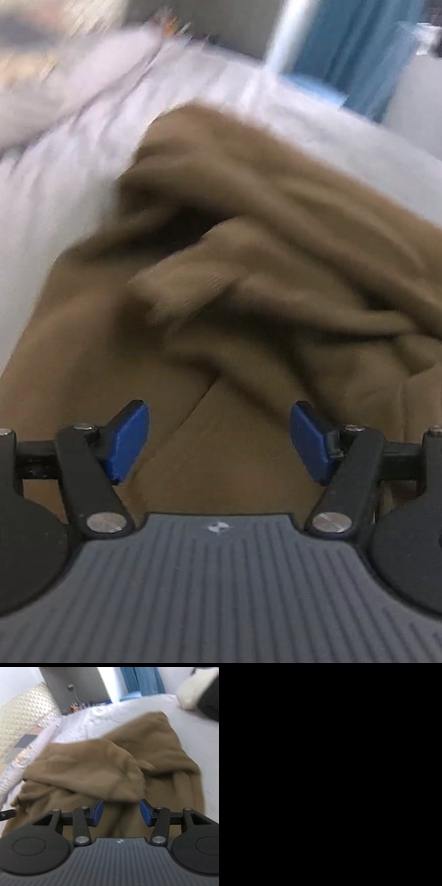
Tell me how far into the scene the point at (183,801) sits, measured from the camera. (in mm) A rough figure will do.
191 millimeters

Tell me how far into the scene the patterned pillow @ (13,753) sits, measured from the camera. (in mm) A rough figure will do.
788 millimeters

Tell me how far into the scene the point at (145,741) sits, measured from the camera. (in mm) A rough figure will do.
314 millimeters

